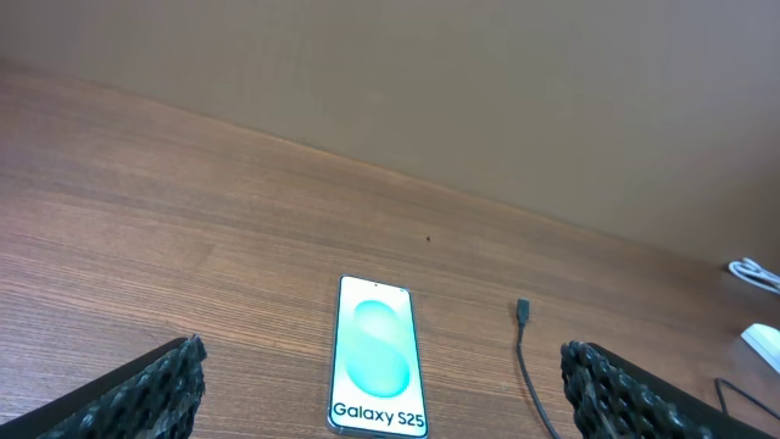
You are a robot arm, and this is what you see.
Input: Find the gripper-frame vertical offset from the pointing axis to the phone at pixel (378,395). Answer in a sentence.
Output: The vertical component of the phone's offset from the gripper axis, in the wrist image, is 0.158 m down.
Input: Which way, and how far, should the hand shift sideways to be centered on the phone? Answer in a sentence.
Output: The lateral move that lines the hand up with the phone is 0.008 m to the left.
Input: How far must the end effector move forward until its tips are level with the phone? Answer in a sentence.
Output: Along the tool axis, the phone sits beyond the tool tip by 0.122 m.
